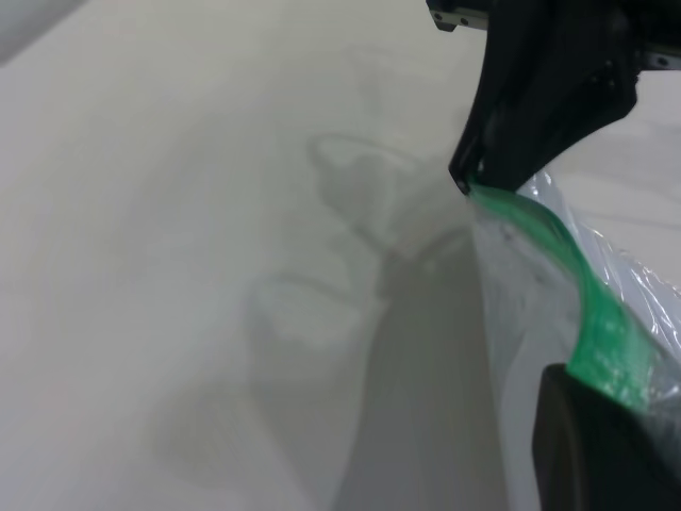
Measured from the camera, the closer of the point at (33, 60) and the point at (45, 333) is the point at (45, 333).
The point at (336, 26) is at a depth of 46.9 cm.
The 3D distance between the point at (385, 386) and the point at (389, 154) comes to 16.7 cm.
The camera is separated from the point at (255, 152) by 37.4 cm.
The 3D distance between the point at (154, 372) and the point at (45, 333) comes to 4.5 cm.
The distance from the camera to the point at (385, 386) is 28.3 cm.
